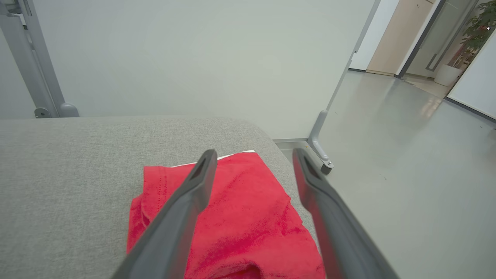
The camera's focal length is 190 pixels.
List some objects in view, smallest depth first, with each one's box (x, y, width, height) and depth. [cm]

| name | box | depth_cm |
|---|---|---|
| red cloth | [127, 153, 198, 126] | 16.7 |
| white rolling whiteboard | [34, 0, 340, 139] | 67.3 |
| beige wooden door | [367, 0, 66, 75] | 284.6 |

